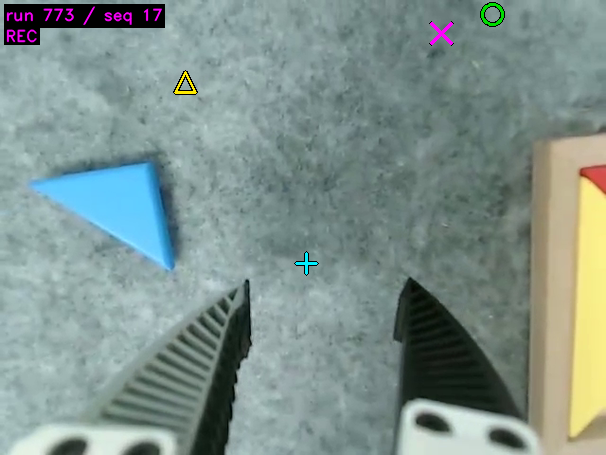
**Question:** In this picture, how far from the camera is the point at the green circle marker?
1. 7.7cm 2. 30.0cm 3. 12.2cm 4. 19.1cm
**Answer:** 3. 12.2cm

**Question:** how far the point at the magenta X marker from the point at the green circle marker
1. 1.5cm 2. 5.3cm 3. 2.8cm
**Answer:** 1. 1.5cm

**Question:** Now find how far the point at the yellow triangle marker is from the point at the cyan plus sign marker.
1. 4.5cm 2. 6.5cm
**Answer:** 2. 6.5cm

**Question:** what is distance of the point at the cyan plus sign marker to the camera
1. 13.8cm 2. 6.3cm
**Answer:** 1. 13.8cm

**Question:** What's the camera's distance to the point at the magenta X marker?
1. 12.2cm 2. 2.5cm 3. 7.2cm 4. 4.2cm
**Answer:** 1. 12.2cm

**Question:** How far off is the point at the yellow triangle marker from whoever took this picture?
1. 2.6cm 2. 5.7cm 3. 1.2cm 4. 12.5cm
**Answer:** 4. 12.5cm

